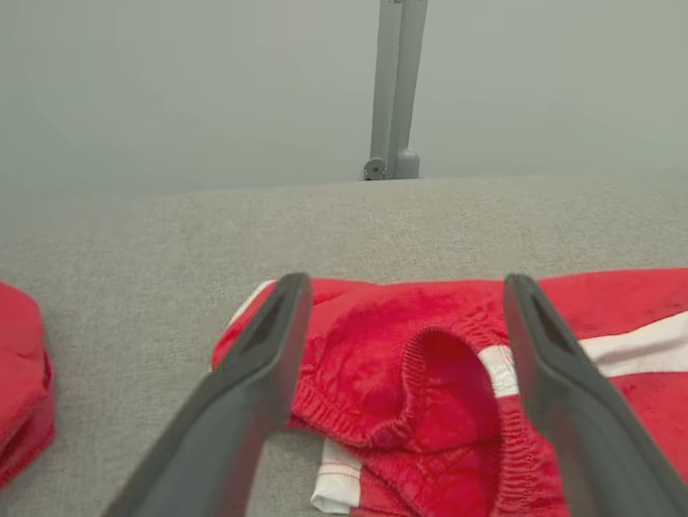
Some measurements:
(1) What's the range from the camera to the grey post? Answer "N/A" if you can't see it.
Solution: 67.8 centimetres.
